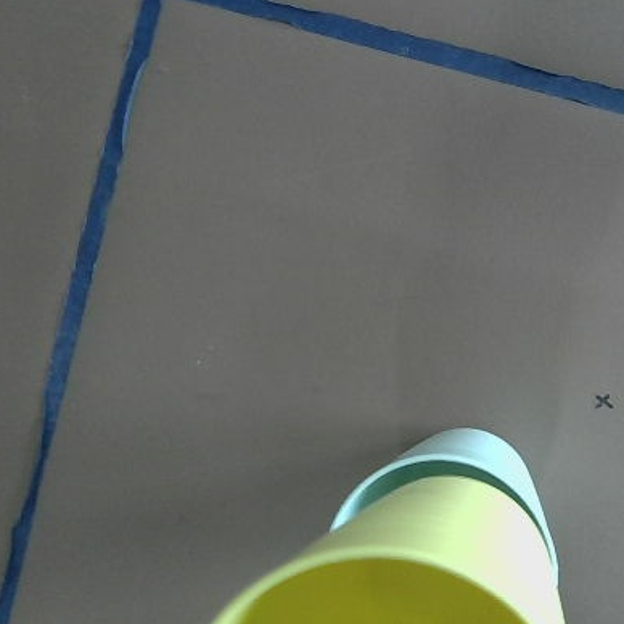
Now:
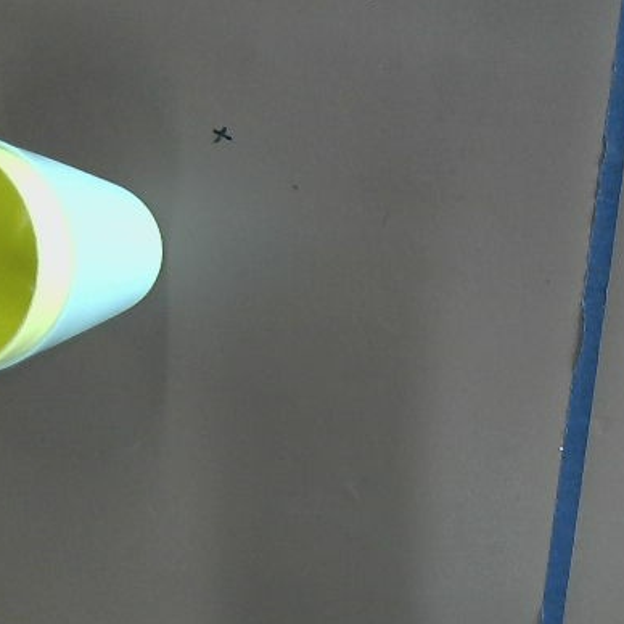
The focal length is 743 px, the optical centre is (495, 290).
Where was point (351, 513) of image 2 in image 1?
out of view
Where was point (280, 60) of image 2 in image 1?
out of view
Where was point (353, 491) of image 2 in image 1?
out of view
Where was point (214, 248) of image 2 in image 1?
[577, 510]
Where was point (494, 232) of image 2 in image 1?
out of view
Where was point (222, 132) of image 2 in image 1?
[605, 399]
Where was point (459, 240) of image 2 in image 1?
out of view
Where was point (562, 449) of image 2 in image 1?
out of view
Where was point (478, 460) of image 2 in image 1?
out of view
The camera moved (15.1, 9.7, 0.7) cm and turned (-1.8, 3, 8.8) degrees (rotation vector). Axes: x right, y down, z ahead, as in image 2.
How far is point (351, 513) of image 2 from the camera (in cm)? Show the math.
Same point in image 1: out of view, so can't triangulate
Depth ≈ 32.4 cm
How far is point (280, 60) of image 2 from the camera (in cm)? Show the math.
Same point in image 1: out of view, so can't triangulate
Depth ≈ 31.0 cm
